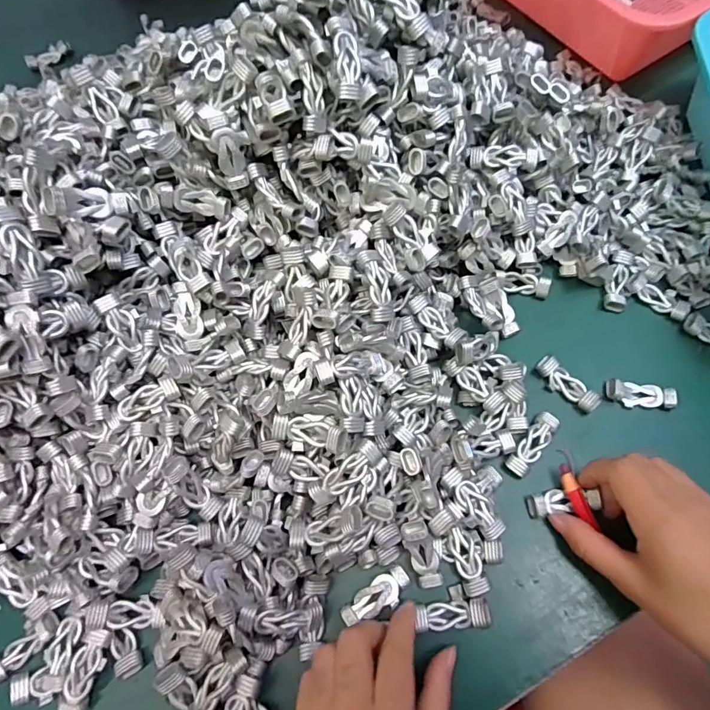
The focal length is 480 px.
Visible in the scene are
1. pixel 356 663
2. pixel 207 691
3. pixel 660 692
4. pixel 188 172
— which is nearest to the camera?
pixel 356 663

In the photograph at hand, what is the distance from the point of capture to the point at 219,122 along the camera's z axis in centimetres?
28.0

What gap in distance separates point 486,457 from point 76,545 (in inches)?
9.88

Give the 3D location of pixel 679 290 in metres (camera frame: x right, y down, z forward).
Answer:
(0.234, -0.046, 0.336)

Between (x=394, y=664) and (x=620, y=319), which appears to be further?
(x=620, y=319)

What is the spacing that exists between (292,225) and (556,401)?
0.21 metres

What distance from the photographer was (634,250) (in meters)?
0.34

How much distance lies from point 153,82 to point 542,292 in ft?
1.01

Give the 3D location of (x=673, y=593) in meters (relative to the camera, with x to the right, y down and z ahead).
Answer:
(0.156, 0.116, 0.225)

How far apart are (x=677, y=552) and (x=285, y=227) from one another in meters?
0.29

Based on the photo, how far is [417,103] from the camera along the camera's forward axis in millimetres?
299

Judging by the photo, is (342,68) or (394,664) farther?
(342,68)

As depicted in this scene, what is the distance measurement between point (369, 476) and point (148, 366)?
0.483 ft

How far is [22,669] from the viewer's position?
28.0cm

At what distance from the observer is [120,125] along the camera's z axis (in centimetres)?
33.0

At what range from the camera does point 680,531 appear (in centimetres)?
22.6

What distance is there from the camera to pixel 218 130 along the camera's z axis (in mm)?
282

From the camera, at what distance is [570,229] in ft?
1.10

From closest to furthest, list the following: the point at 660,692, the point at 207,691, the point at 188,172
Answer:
the point at 207,691, the point at 188,172, the point at 660,692

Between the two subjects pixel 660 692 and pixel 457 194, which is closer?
pixel 457 194

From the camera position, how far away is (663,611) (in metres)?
0.23

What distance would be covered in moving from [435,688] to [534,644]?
0.07 metres

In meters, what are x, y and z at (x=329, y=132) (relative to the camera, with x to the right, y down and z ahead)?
(-0.015, -0.136, 0.293)
